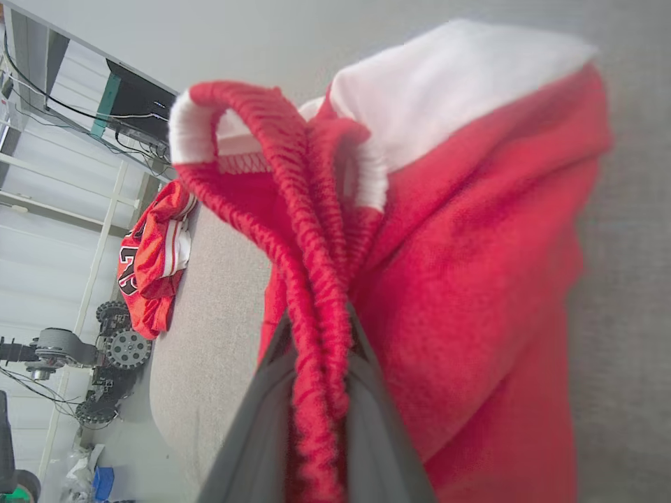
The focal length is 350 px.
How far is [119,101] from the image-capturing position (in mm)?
1144

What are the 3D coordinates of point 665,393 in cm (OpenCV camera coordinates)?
(9.5, 4.1, 10.1)

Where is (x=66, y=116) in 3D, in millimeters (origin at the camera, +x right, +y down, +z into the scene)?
(-990, -500, 1185)

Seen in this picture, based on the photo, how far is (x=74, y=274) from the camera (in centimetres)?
192.1

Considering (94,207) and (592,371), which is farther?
(94,207)

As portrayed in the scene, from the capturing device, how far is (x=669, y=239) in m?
0.111

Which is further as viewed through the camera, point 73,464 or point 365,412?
point 73,464

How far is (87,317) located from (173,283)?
1993mm

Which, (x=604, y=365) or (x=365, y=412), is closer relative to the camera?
(x=365, y=412)

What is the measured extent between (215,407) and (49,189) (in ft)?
7.146

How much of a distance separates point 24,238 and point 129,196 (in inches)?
23.16

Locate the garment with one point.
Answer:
(481, 279)

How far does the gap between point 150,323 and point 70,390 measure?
1914mm

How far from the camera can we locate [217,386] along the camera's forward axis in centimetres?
29.3

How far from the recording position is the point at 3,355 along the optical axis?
1.298m

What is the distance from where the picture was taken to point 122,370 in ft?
4.705

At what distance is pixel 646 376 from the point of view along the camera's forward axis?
4.13 inches

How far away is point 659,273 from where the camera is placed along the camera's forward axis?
110 millimetres
